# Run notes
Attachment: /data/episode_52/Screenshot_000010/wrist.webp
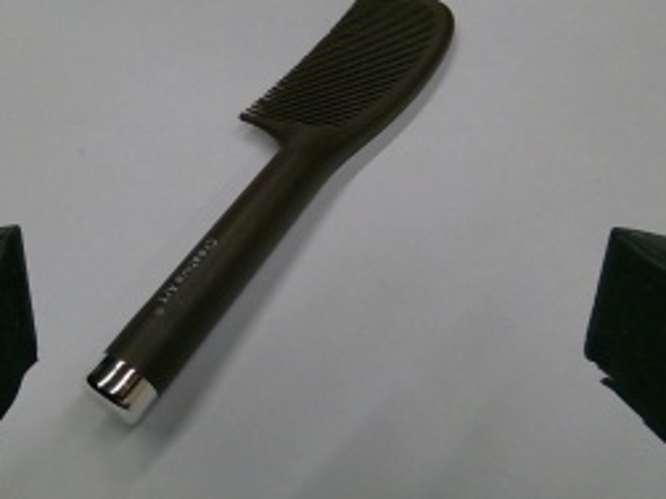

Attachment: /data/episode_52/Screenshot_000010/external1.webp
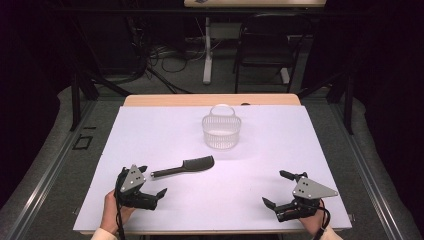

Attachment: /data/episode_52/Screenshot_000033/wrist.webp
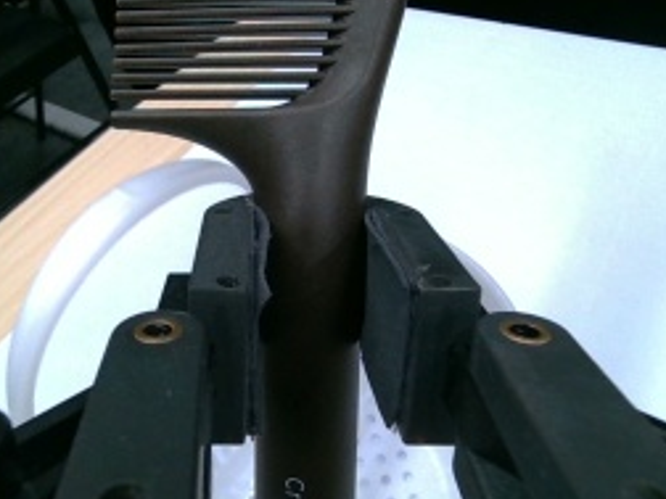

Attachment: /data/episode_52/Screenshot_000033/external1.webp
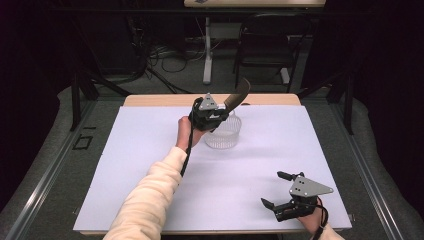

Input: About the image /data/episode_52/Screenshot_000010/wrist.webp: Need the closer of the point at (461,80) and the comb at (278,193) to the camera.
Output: the comb at (278,193)
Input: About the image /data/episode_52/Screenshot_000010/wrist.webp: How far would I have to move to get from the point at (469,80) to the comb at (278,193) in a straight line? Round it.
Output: approximately 10 centimetres
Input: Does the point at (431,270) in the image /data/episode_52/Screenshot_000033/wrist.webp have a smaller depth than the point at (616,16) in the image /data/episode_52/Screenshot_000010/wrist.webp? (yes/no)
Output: yes
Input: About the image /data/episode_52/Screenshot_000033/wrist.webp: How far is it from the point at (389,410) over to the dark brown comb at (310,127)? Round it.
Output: approximately 5 centimetres
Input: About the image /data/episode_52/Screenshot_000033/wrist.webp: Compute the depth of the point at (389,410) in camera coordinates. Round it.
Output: approximately 9 centimetres
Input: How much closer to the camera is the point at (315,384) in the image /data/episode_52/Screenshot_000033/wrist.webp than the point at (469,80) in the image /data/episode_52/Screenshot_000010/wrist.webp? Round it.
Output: 13 centimetres
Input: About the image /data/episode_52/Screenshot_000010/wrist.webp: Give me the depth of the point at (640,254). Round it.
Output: approximately 8 centimetres
